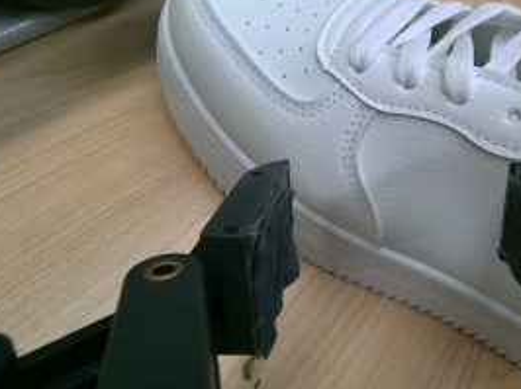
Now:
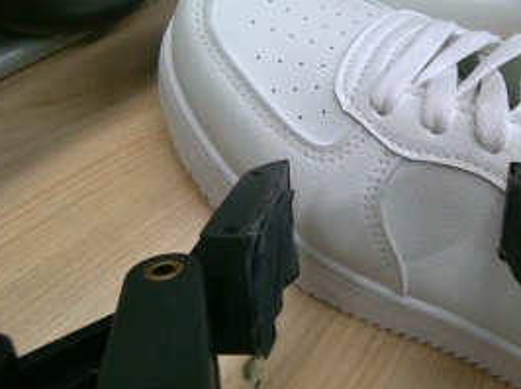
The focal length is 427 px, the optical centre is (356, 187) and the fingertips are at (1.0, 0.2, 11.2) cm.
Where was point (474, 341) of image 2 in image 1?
[448, 294]
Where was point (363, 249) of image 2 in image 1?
[340, 199]
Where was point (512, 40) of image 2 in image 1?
[481, 8]
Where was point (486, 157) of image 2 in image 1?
[453, 108]
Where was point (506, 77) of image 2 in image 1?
[475, 39]
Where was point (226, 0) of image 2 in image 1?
out of view
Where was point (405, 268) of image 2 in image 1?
[380, 217]
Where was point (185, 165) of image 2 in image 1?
[179, 129]
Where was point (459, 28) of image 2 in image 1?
out of view
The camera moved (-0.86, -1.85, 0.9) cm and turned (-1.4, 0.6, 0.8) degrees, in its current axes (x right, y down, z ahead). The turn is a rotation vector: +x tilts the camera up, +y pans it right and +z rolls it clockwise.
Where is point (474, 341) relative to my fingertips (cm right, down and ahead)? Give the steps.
In image 1: (448, 294)
Lens distortion: small
Without the rotation = (448, 294) rotated by (1.4, -0.6, -0.8) degrees = (444, 282)
Shift in y = 282 − 341 = -59 px
Pixels from centre = 282 − 187 = 95 px
Depth = (focal length × move down − pixels from centre × move ahead) / shift = (427 × (-1.85) − 95 × 0.9) / (-59) = (-789.95 − 85.5) / (-59) = -875.45 / (-59) = 14.8 cm
Right of the camera = (x − centre x) × depth / focal length = (474 − 356) × 14.8 / 427 = 4.1 cm
Down from the camera = (y − centre y) × depth / focal length = (341 − 187) × 14.8 / 427 = 5.3 cm
Offset = (right, down, depth) − fingertips = (4.1, 5.3, 14.8) − (1.0, 0.2, 11.2) = (3.1, 5.1, 3.6) cm
Is that point where the fingertips would close? no
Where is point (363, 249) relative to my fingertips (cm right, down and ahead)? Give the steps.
In image 1: (340, 199)
Lens distortion: small
Without the rotation = (340, 199) rotated by (1.4, -0.6, -0.8) degrees = (336, 189)
Shift in y = 189 − 249 = -60 px
Pixels from centre = 189 − 187 = 2 px
Depth = (focal length × move down − pixels from centre × move ahead) / shift = (427 × (-1.85) − 2 × 0.9) / (-60) = (-789.95 − 1.8) / (-60) = -791.75 / (-60) = 13.2 cm
Right of the camera = (x − centre x) × depth / focal length = (363 − 356) × 13.2 / 427 = 0.2 cm
Down from the camera = (y − centre y) × depth / focal length = (249 − 187) × 13.2 / 427 = 1.9 cm
Offset = (right, down, depth) − fingertips = (0.2, 1.9, 13.2) − (1.0, 0.2, 11.2) = (-0.8, 1.7, 2.0) cm
Is that point where the fingertips would close? no
